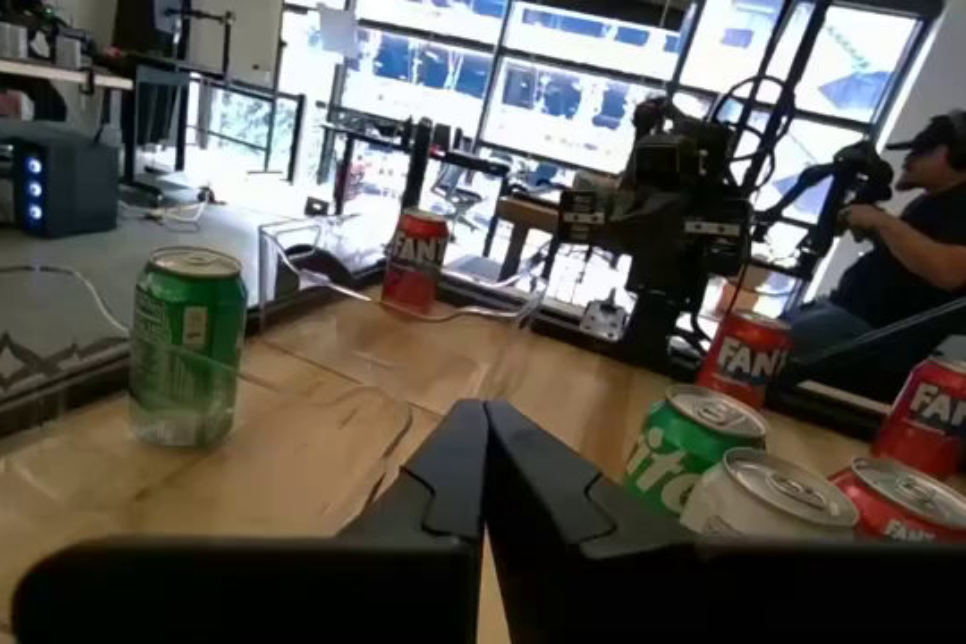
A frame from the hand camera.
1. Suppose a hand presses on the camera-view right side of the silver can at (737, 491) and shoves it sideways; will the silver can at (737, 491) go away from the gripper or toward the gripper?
toward the gripper
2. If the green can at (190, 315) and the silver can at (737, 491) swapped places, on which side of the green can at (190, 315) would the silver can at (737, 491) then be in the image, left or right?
left
